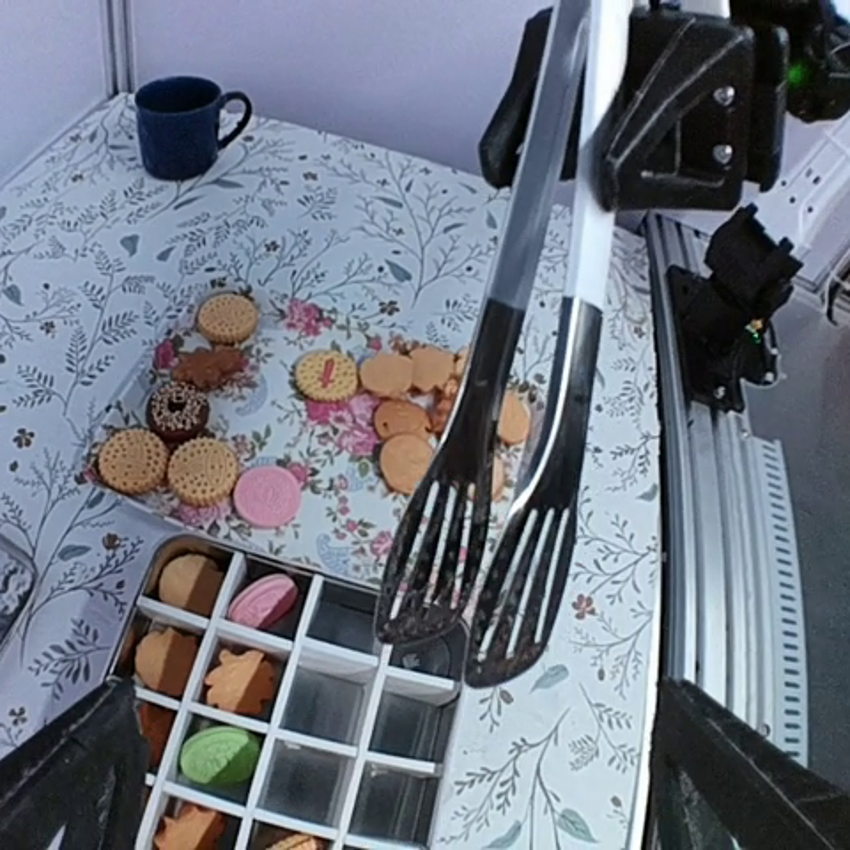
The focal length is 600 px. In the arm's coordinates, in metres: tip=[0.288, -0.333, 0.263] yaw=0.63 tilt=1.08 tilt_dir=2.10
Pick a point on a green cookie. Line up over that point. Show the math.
Green cookie: pixel (220, 753)
Going straight down, the gripper lands at: (315, 768)
Error right in the picture ≈ -0.049 m
Error up in the picture ≈ 0.004 m
Picture right, in the arm's axes = (cos(yaw), sin(yaw)) = (cos(0.63), sin(0.63)) = (0.808, 0.589)
Picture up, in the arm's axes = (-sin(yaw), cos(yaw)) = (-0.589, 0.808)
Move = error right × picture right + error up × picture up = -0.049 × (0.808, 0.589) + 0.004 × (-0.589, 0.808) = (-0.042, -0.026) m
New position = tip + move = (0.288, -0.333) + (-0.042, -0.026) = (0.246, -0.359) m
Length of the move = √((-0.042)² + (-0.026)²) = 0.049 m
Lined up already (within 0.02 m)? 0.049 ≥ 0.02, so no
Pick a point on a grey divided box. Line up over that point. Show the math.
Grey divided box: pixel (355, 726)
Going straight down, the gripper lands at: (315, 768)
Error right in the picture ≈ 0.020 m
Error up in the picture ≈ 0.024 m
Picture right, in the arm's axes = (cos(yaw), sin(yaw)) = (cos(0.63), sin(0.63)) = (0.808, 0.589)
Picture up, in the arm's axes = (-sin(yaw), cos(yaw)) = (-0.589, 0.808)
Move = error right × picture right + error up × picture up = 0.020 × (0.808, 0.589) + 0.024 × (-0.589, 0.808) = (0.002, 0.031) m
New position = tip + move = (0.288, -0.333) + (0.002, 0.031) = (0.290, -0.302) m
Length of the move = √(0.002² + 0.031²) = 0.031 m
Lined up already (within 0.02 m)? 0.031 ≥ 0.02, so no
